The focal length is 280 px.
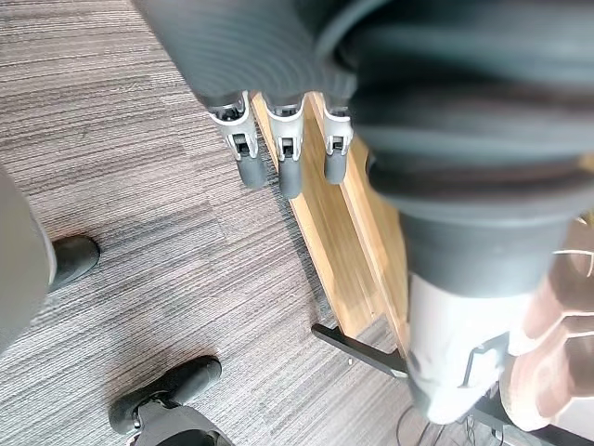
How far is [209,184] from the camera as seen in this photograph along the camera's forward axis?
55.1 cm

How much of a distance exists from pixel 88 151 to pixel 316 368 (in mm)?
635

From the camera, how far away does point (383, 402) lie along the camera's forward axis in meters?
0.794

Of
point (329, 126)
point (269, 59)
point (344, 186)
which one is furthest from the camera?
point (344, 186)

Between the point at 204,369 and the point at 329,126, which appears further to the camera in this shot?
the point at 204,369

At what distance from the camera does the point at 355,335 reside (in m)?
0.611

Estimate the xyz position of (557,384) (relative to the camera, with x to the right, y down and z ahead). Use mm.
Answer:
(220, 134, 245)

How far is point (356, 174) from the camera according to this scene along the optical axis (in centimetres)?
37.7

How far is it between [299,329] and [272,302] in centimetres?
9.9

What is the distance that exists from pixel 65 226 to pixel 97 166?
0.106 meters

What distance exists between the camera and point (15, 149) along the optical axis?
40.9 centimetres

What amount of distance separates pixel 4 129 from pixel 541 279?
2.026 ft

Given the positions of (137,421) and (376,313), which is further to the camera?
(376,313)

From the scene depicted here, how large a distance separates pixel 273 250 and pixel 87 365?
14.63 inches

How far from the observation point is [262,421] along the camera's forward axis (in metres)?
0.600

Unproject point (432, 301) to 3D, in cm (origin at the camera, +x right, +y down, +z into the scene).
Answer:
(2.8, 1.5, 6.2)

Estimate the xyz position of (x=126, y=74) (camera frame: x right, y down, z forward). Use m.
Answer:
(-0.309, -0.269, 0.485)

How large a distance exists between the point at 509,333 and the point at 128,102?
60.1 centimetres

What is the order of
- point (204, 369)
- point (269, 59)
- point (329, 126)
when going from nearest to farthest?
point (269, 59) → point (329, 126) → point (204, 369)

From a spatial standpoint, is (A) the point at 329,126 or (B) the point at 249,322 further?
(B) the point at 249,322

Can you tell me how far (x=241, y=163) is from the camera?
0.504ft

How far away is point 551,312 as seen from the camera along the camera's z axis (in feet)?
0.783

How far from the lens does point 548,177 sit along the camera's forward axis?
0.047m
